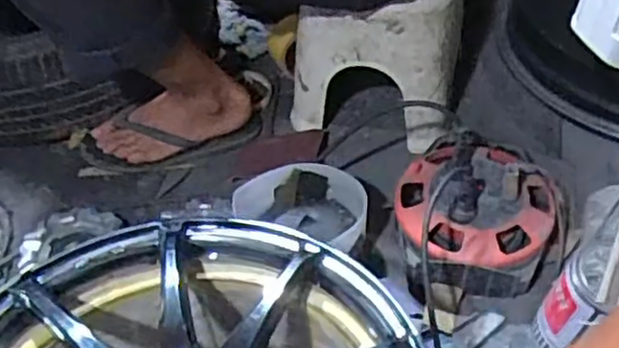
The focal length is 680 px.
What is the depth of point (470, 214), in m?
0.850
